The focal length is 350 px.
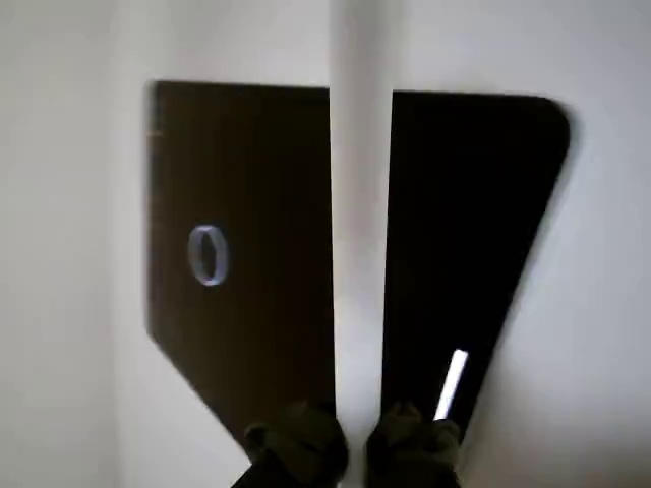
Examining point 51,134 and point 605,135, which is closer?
point 605,135

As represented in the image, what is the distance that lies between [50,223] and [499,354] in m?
0.406

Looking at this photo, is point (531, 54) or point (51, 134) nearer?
point (531, 54)

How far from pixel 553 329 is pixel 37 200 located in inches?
16.35

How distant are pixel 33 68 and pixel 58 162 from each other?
3.23 inches

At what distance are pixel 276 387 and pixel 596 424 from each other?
5.21 inches

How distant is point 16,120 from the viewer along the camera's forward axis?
1.047 ft

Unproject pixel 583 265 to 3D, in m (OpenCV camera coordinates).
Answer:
(0.066, 0.000, 0.082)

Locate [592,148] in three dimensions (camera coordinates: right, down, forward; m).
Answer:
(0.065, -0.026, 0.077)

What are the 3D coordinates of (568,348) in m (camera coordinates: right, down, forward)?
(0.066, 0.020, 0.086)

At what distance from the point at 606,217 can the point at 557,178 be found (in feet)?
0.043

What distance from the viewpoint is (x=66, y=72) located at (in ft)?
1.073

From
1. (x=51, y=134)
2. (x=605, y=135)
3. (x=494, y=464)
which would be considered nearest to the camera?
(x=605, y=135)

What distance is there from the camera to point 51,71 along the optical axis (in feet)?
1.051

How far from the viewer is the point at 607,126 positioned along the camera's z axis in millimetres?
75

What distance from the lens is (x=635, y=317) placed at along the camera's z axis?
0.248 ft

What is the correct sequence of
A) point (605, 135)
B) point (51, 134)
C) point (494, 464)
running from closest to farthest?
point (605, 135)
point (494, 464)
point (51, 134)

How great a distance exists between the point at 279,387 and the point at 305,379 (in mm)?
24

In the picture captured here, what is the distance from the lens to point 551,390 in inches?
3.54

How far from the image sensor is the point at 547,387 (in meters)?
0.090

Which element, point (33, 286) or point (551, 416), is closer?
point (551, 416)

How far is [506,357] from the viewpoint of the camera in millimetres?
96

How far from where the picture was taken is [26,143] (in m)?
0.328
